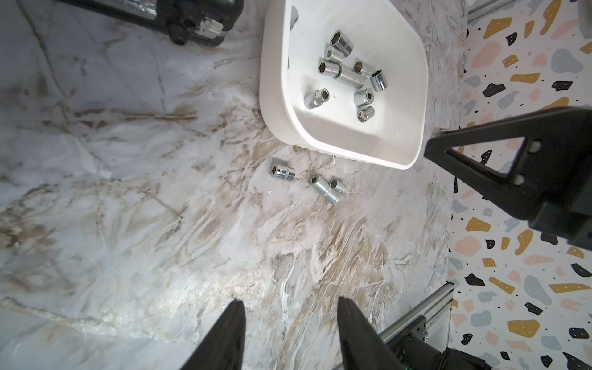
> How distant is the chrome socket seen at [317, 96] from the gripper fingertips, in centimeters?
20.3 cm.
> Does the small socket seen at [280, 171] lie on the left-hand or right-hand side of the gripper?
Left.
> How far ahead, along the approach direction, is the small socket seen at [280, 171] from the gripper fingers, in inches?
5.7 in.
